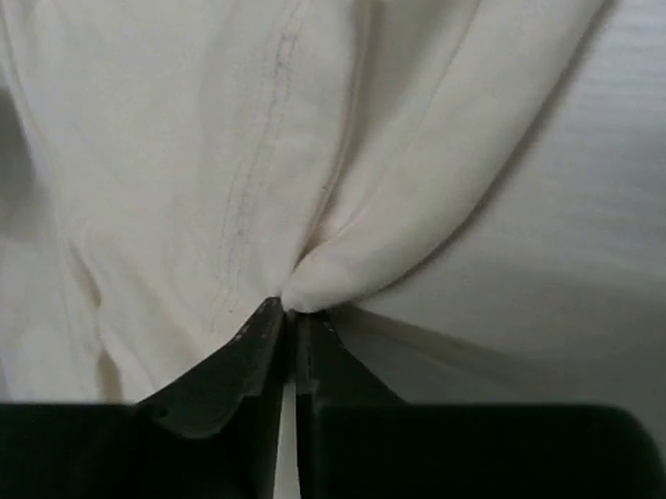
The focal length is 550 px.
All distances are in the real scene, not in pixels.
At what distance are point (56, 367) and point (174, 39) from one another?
0.747 ft

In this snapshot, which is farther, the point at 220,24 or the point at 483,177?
the point at 220,24

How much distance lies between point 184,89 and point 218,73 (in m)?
0.020

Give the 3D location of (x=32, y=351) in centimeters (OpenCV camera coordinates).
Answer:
(-18.5, 6.3, 33.1)

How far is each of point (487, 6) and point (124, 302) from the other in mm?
171

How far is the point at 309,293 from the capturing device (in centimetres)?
13.5

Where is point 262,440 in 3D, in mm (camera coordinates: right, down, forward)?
(-12, 33, 94)

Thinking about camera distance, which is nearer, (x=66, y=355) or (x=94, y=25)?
(x=94, y=25)

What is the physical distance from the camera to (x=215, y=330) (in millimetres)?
175

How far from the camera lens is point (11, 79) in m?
0.240

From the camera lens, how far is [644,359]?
0.096 m

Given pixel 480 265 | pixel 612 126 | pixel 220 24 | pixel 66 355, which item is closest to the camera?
pixel 612 126

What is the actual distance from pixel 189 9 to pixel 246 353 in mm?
100

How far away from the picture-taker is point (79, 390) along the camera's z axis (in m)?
0.285

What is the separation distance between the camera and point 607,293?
0.318ft

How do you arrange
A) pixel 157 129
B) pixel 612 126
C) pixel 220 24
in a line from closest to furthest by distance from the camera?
pixel 612 126 → pixel 220 24 → pixel 157 129

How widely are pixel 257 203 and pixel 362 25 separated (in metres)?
0.054

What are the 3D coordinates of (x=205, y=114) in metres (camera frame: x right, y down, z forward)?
(-0.036, -0.038, 0.155)

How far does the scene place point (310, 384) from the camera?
0.089 metres

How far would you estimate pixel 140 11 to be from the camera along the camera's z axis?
16.4 cm

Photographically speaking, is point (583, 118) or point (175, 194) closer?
point (583, 118)

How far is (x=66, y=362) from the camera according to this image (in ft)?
0.962
